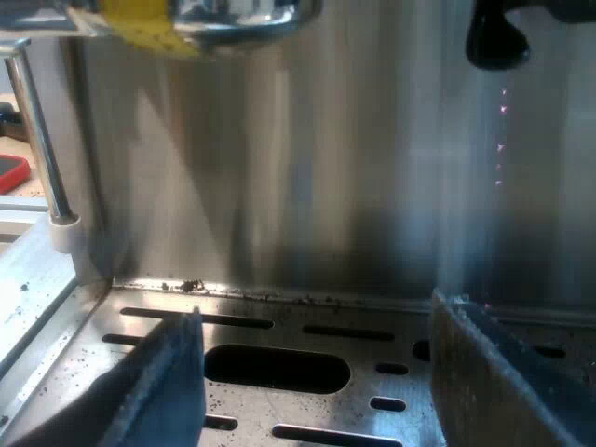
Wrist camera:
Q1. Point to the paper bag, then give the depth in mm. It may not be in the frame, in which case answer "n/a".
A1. n/a

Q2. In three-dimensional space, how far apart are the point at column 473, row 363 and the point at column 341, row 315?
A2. ~136 mm

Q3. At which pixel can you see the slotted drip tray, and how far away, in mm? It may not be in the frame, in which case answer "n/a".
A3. column 279, row 326, 231 mm

